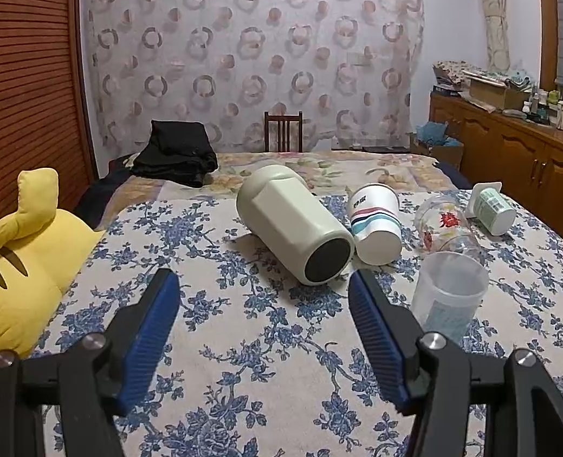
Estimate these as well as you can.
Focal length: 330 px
Checking: how far is pixel [212, 340] from my camera right now?
(A) 27.0 centimetres (B) 13.2 centimetres
A

Tell me how far into the scene pixel [57, 251] sits, measured from the camera.
(A) 384.8 centimetres (B) 104.3 centimetres (C) 54.3 centimetres (D) 200.4 centimetres
C

Tell me how far into the scene pixel [48, 71] sits, measured from the camera.
(A) 54.0 centimetres (B) 79.2 centimetres
B

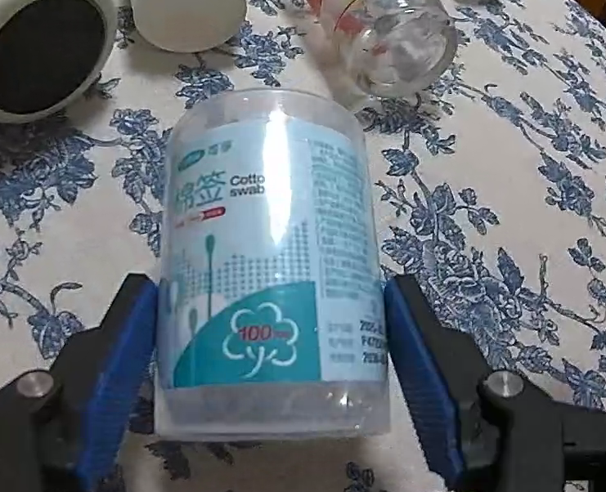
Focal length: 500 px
Checking: how far is pixel [561, 140] from my camera right now?
(A) 23.3 centimetres (B) 15.3 centimetres
A

Tell me how far into the scene pixel [430, 309] sits, measured from the camera.
(A) 10.2 centimetres (B) 3.6 centimetres (C) 2.1 centimetres (D) 6.1 centimetres
A

Tell me how far into the scene pixel [586, 271] sits, measured from the camera.
(A) 33.0 centimetres (B) 11.0 centimetres (C) 19.0 centimetres (D) 57.2 centimetres
C

